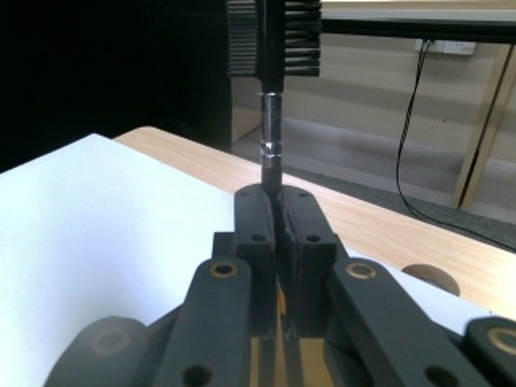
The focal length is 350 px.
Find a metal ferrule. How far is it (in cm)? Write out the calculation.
Location: (271, 99)
Edges: (271, 94), (271, 168)
Span in pixels = 168 - 94 = 74 px
Real span ≈ 2.2 cm
Depth = focal length * real span / span in pixels = 350 * 2.2 / 74 = 10.4 cm
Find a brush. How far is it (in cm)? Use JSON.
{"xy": [274, 28], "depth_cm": 9.2}
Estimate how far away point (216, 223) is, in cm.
37.3
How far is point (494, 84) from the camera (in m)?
1.080
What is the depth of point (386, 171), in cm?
150.9
